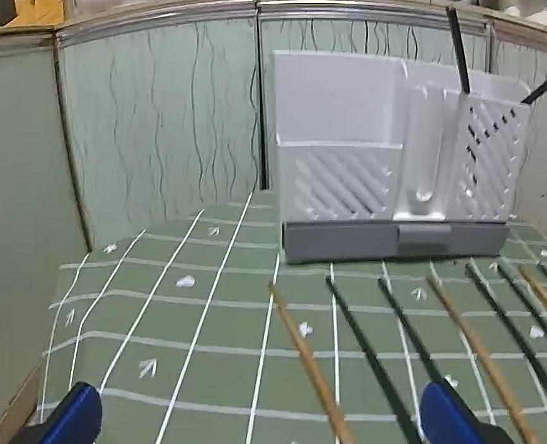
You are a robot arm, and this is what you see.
Operator: What's the range from the camera to the spot at (532, 67)?
[A] 610 mm
[B] 3115 mm
[C] 1050 mm
[D] 1809 mm
Robot: [A] 610 mm
Operator: Along the camera's viewing axis, how much farther is the spot at (137, 102) than the spot at (377, 67)?
[A] 226 mm
[B] 1832 mm
[C] 454 mm
[D] 912 mm
Robot: [C] 454 mm
Operator: Does the spot at (239, 364) sit beyond the 400 mm mark from the camera?
[A] No
[B] Yes
Robot: [A] No
Operator: What's the camera depth reading for the spot at (338, 393)?
[A] 105 mm
[B] 212 mm
[C] 425 mm
Robot: [B] 212 mm
Operator: Work out how far the spot at (247, 118) is from the camera's viewpoint.
[A] 287 mm
[B] 748 mm
[C] 464 mm
Robot: [B] 748 mm
